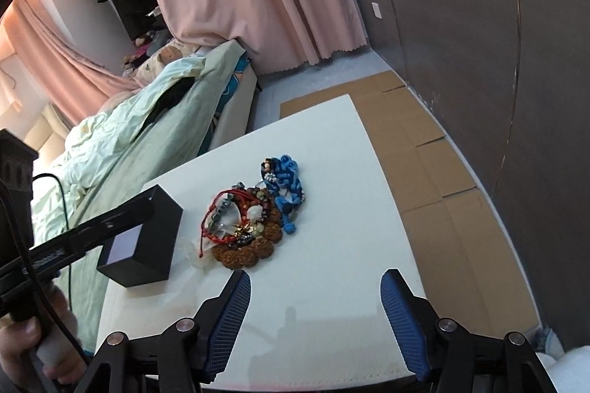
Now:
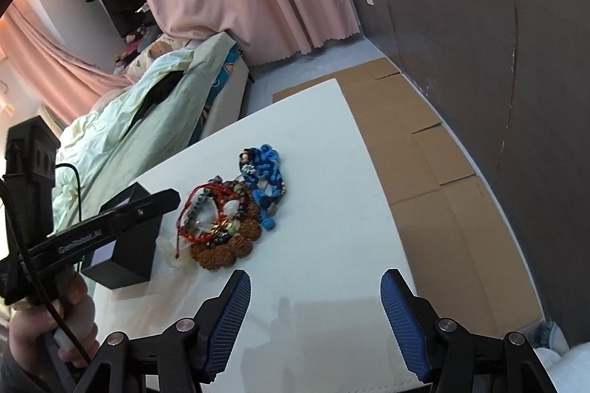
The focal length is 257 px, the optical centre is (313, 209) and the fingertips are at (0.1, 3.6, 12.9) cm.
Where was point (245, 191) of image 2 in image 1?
[267, 197]
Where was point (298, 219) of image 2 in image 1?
[316, 225]
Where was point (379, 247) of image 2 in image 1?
[391, 252]
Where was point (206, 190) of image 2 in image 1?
[229, 196]
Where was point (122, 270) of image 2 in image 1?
[142, 268]
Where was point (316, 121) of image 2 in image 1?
[332, 134]
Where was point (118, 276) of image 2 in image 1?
[135, 274]
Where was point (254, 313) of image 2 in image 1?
[271, 312]
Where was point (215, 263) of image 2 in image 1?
[238, 263]
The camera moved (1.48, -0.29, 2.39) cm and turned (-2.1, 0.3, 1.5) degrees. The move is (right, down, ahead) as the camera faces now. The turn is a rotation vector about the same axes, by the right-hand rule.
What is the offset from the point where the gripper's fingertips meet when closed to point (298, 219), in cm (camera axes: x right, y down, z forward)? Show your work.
In image 1: (316, 225)
Lens distortion: small
Without the rotation = (316, 225) rotated by (2.1, -0.3, -1.5) degrees = (315, 215)
Disparity in x = 315 - 298 = 17 px
Pixels from centre = 315 - 313 = 2 px
Depth = (focal length * move right - pixels from centre * move ahead) / disparity = (257 * 1.48 - 2 * 2.39) / 17 = (380.36 - 4.78) / 17 = 375.58 / 17 = 22.1 cm
Right of the camera = (x - centre x) * depth / focal length = (298 - 313) * 22.1 / 257 = -1.3 cm
Down from the camera = (y - centre y) * depth / focal length = (219 - 209) * 22.1 / 257 = 0.9 cm
Offset = (right, down, depth) - fingertips = (-1.3, 0.9, 22.1) - (0.1, 3.6, 12.9) = (-1.4, -2.7, 9.2) cm
Would the fingertips close on that exact spot? no
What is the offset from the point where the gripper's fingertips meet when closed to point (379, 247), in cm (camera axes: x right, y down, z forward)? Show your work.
In image 1: (391, 252)
Lens distortion: too large to triangulate
Depth ≈ 17.1 cm
Right of the camera ≈ 4.6 cm
Down from the camera ≈ 2.6 cm
Offset = (right, down, depth) - fingertips = (4.6, 2.6, 17.1) - (0.1, 3.6, 12.9) = (4.5, -1.0, 4.2) cm
Would the fingertips close on that exact spot? no
